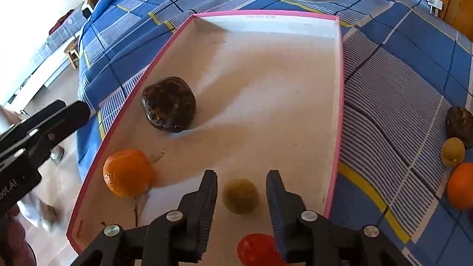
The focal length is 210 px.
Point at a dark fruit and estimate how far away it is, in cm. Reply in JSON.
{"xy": [168, 102], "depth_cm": 17.0}
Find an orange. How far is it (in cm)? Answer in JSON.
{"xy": [128, 173], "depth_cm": 13.6}
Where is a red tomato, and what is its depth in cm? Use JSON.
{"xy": [258, 254], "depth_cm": 10.1}
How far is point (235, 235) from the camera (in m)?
0.129
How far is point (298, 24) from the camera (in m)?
0.214
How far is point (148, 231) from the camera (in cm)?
6.5
